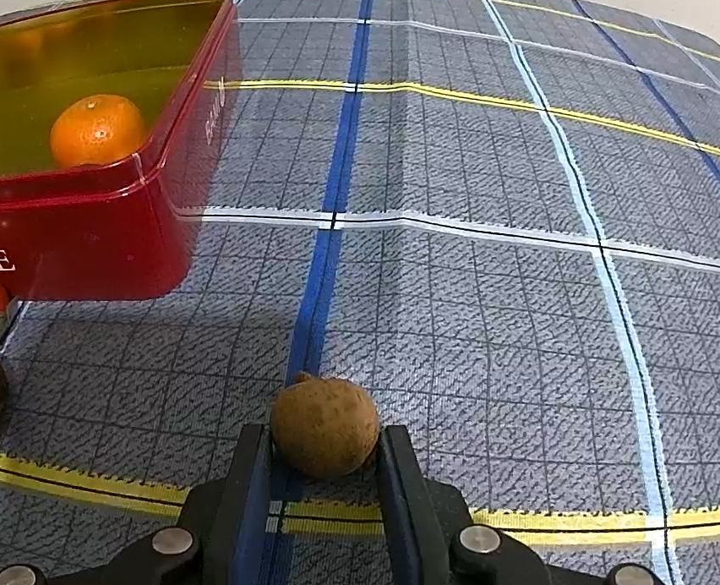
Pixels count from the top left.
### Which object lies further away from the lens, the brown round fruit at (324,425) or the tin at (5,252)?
It's the tin.

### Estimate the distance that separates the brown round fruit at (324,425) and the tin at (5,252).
About 117 millimetres, straight-line.

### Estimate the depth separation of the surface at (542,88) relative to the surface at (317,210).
Close to 89 millimetres.

